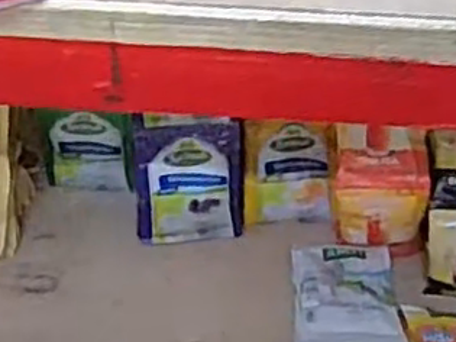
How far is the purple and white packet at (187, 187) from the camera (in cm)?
81.2
